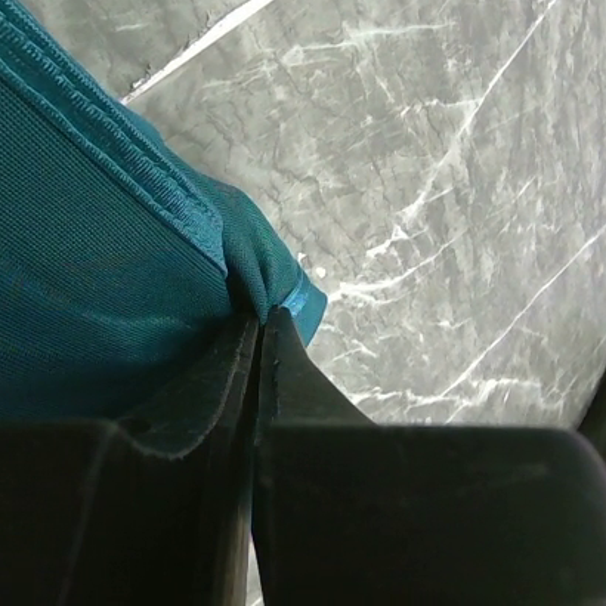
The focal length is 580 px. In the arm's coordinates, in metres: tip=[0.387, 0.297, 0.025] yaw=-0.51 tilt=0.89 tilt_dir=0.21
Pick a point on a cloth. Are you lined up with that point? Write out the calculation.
Cloth: at (14, 254)
Spot straight below the gripper: (232, 305)
Offset right in the image ~ -0.057 m
Offset up in the image ~ 0.031 m
Image right, in the arm's axes = (cos(yaw), sin(yaw)) = (cos(-0.51), sin(-0.51)) = (0.873, -0.488)
Image up, in the arm's axes = (-sin(yaw), cos(yaw)) = (0.488, 0.873)
Move = offset right * image right + offset up * image up = -0.057 * (0.873, -0.488) + 0.031 * (0.488, 0.873) = (-0.035, 0.055) m
Goal = tip + move = (0.387, 0.297) + (-0.035, 0.055) = (0.352, 0.352) m
Length of the move = sqrt((-0.035)**2 + 0.055**2) = 0.065 m
Lined up (within 0.02 m)? 0.065 >= 0.02, so no
